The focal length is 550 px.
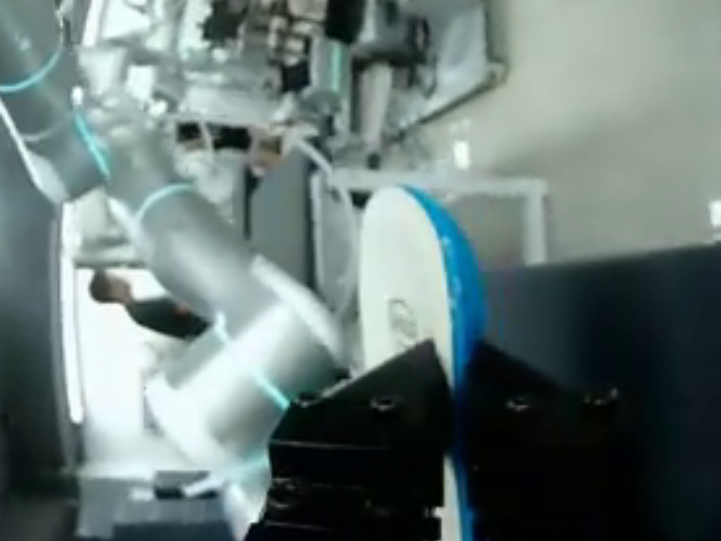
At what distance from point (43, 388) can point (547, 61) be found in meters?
5.089

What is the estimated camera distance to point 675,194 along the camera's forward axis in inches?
43.04

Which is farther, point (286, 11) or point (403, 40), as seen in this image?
point (286, 11)

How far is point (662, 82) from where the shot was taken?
109.0 cm

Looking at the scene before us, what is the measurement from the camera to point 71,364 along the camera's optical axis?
4.675 metres

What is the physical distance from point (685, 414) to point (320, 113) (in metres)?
3.108

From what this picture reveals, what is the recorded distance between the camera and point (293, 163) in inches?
57.27

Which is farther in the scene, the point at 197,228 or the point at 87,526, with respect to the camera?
the point at 87,526

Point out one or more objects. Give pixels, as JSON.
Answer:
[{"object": "insole", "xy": [432, 267]}]

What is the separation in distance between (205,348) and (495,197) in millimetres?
1352

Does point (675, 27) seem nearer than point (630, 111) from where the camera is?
Yes

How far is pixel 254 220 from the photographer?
2195 mm

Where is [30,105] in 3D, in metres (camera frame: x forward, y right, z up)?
(0.402, -0.292, 0.121)

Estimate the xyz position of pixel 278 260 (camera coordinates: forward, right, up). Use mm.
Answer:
(1656, -247, 26)

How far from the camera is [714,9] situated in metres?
0.914

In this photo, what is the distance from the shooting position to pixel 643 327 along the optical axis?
337mm

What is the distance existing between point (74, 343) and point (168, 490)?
344.1 cm

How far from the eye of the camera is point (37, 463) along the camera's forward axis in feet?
14.842
